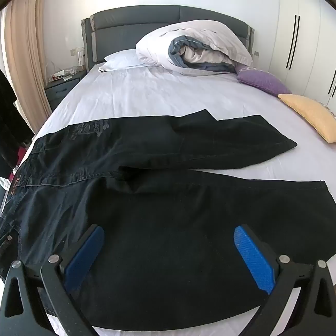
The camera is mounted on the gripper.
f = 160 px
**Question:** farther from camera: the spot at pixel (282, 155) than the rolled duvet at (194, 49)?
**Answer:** No

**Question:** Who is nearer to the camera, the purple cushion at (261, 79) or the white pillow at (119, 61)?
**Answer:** The purple cushion

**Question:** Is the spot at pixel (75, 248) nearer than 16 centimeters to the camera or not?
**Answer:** Yes

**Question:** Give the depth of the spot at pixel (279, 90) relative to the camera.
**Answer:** Around 72 centimeters

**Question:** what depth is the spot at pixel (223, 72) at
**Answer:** Around 93 centimeters

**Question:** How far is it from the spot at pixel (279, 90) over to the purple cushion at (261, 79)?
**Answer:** Around 13 centimeters

